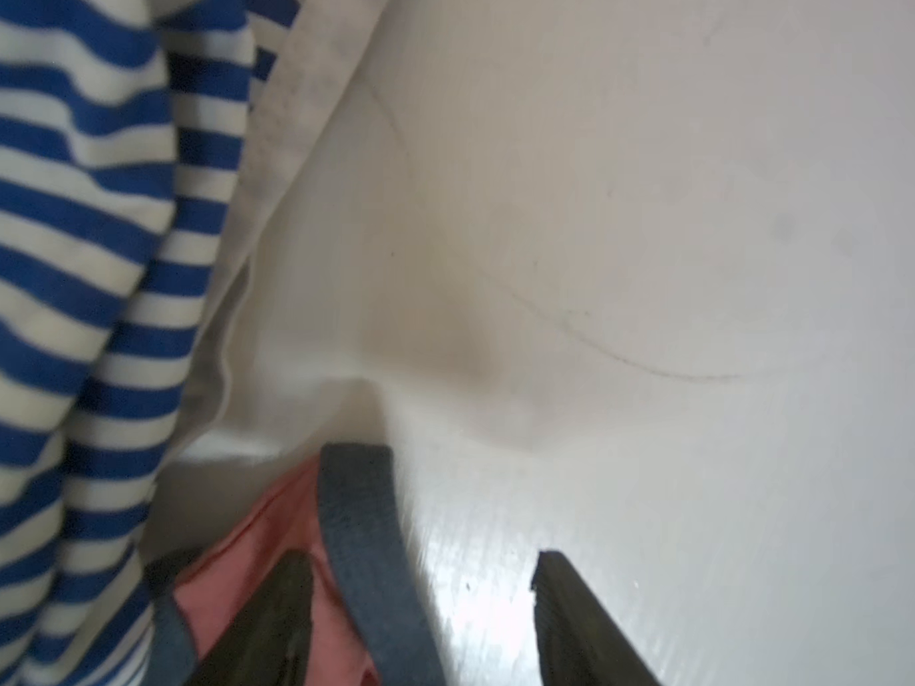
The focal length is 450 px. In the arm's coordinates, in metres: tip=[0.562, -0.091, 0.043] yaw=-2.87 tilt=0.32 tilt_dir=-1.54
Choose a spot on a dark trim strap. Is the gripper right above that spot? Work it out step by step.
Dark trim strap: pixel (368, 548)
Spot straight below the gripper: (412, 507)
Error right in the image ≈ -0.011 m
Error up in the image ≈ 0.000 m
Image right, in the arm's axes = (cos(yaw), sin(yaw)) = (cos(-2.87), sin(-2.87)) = (-0.963, -0.268)
Image up, in the arm's axes = (-sin(yaw), cos(yaw)) = (0.268, -0.963)
Move = error right * image right + error up * image up = -0.011 * (-0.963, -0.268) + 0.000 * (0.268, -0.963) = (0.011, 0.003) m
Target = tip + move = (0.562, -0.091) + (0.011, 0.003) = (0.573, -0.088) m
Length of the move = sqrt(0.011^2 + 0.003^2) = 0.011 m
Lined up (within 0.02 m)? 0.011 < 0.02, so yes
